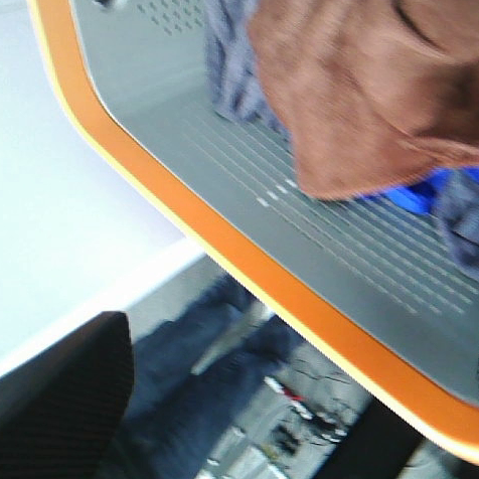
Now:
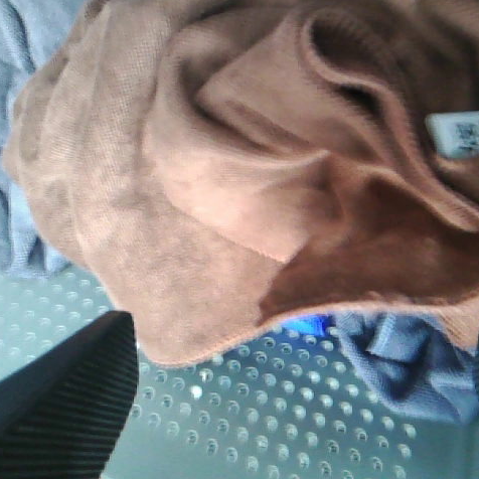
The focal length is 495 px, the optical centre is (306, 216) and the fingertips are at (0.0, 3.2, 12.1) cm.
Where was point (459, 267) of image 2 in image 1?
out of view
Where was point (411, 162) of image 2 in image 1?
out of view
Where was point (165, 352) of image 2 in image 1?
[313, 184]
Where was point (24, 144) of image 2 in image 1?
[272, 8]
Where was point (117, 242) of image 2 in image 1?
[311, 89]
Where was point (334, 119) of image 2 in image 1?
out of view
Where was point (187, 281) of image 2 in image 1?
[344, 137]
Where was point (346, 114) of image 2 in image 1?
out of view
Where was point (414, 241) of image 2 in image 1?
out of view
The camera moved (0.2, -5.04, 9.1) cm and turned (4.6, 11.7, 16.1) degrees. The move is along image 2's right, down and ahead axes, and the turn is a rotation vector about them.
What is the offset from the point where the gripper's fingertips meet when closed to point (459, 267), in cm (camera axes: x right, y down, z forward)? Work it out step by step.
In image 1: out of view, so can't triangulate
Depth ≈ 15.6 cm
Right of the camera = (x - centre x) * depth / focal length = (459 - 306) * 15.6 / 495 = 4.8 cm
Down from the camera = (y - centre y) * depth / focal length = (267 - 216) * 15.6 / 495 = 1.6 cm
From the fingertips = (right, down, depth) - fingertips = (4.8, 1.6, 15.6) - (0.0, 3.2, 12.1) = (4.8, -1.6, 3.5) cm
Would the fingertips close on that exact spot? no
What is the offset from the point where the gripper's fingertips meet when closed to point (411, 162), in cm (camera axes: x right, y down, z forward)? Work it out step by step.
In image 1: out of view, so can't triangulate
Depth ≈ 14.0 cm
Right of the camera = (x - centre x) * depth / focal length = (411 - 306) * 14.0 / 495 = 3.0 cm
Down from the camera = (y - centre y) * depth / focal length = (162 - 216) * 14.0 / 495 = -1.5 cm
From the fingertips = (right, down, depth) - fingertips = (3.0, -1.5, 14.0) - (0.0, 3.2, 12.1) = (3.0, -4.7, 1.9) cm
Would the fingertips close on that exact spot? no
